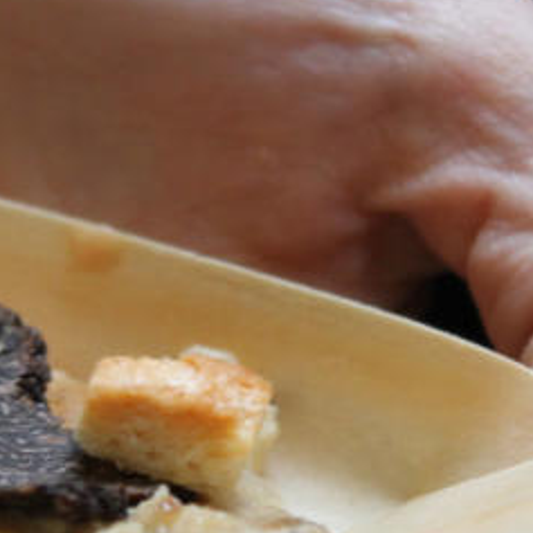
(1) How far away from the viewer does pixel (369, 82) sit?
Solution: 20.7 cm
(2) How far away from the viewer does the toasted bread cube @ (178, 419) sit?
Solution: 18.6 cm
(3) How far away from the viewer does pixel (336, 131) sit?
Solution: 21.2 cm
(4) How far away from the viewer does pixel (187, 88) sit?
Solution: 22.7 cm
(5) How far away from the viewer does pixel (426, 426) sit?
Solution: 19.3 cm
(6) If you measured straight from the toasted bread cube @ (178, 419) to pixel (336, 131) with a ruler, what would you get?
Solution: 3.9 cm
